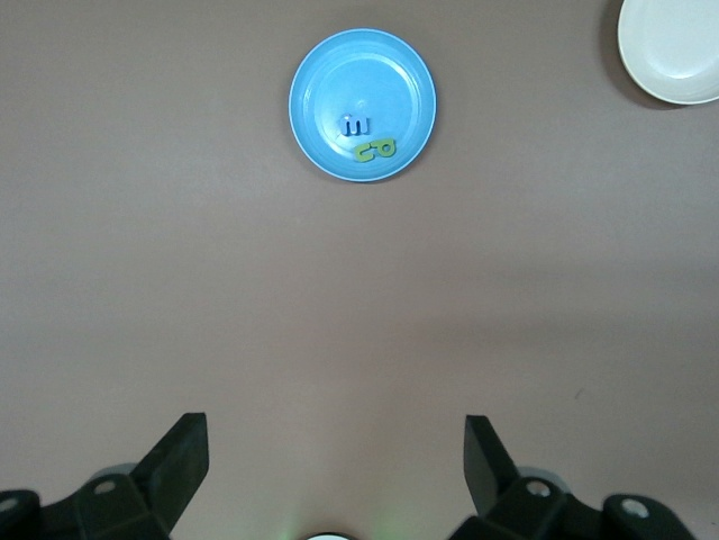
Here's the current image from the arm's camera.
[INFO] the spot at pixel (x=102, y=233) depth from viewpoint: 0.65 metres
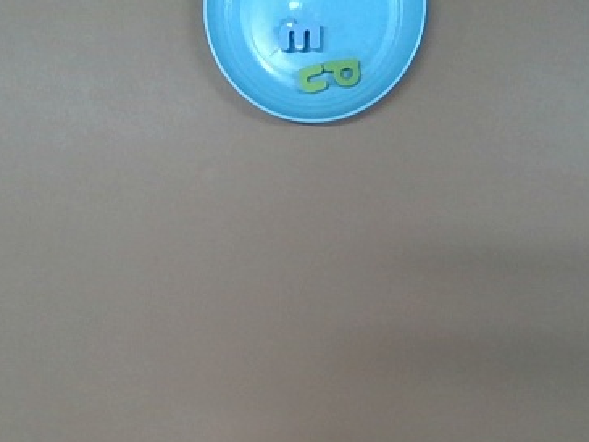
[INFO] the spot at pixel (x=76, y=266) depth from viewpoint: 0.63 metres
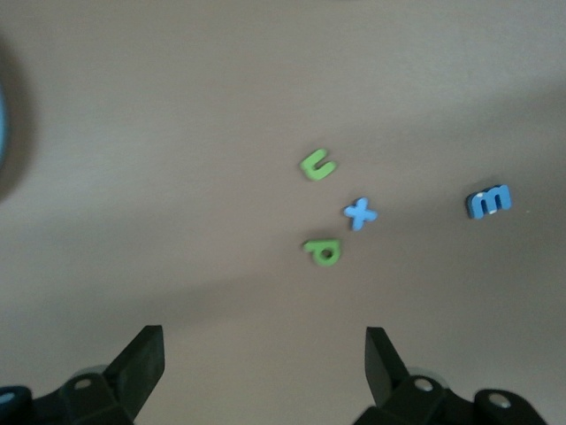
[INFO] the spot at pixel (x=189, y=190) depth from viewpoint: 0.32 metres
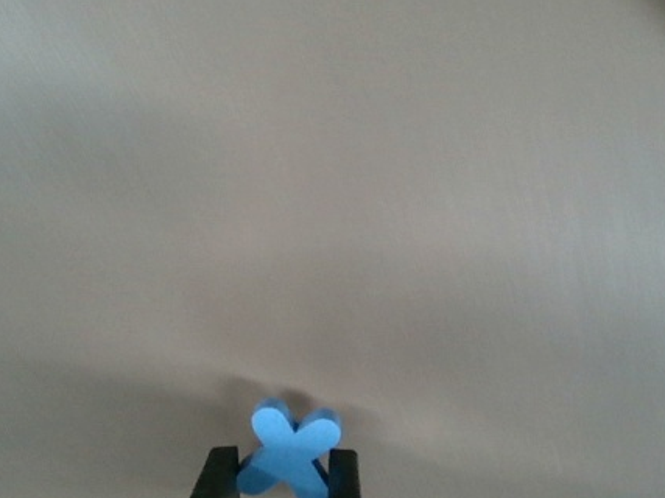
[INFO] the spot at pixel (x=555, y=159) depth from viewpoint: 0.17 metres
